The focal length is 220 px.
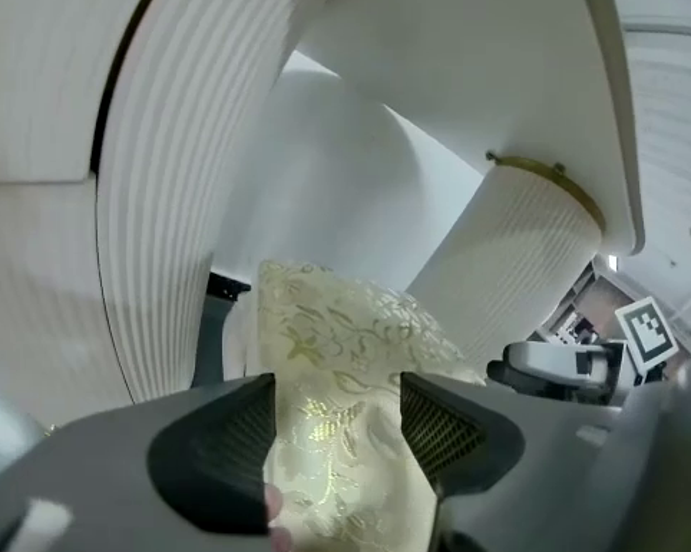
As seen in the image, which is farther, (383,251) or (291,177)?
(383,251)

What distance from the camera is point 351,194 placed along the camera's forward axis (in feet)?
2.00

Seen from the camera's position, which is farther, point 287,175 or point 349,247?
point 349,247

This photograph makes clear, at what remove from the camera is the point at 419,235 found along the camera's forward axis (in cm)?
73.3

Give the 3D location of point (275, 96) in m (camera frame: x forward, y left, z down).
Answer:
(0.424, 0.167, -0.441)

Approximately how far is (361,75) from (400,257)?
57.0 centimetres

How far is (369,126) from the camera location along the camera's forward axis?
1.666 feet

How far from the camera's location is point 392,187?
0.62 meters

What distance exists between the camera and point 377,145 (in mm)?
540

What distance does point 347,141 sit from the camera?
522mm

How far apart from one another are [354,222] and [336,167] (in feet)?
0.59

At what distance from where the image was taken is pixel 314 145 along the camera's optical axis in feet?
1.68

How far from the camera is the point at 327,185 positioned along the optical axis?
58.3 centimetres

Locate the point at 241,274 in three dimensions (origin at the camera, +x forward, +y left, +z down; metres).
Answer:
(0.698, 0.357, -0.004)

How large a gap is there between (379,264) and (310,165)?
1.339ft

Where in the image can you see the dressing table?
(165, 124)

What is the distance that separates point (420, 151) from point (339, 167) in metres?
0.25
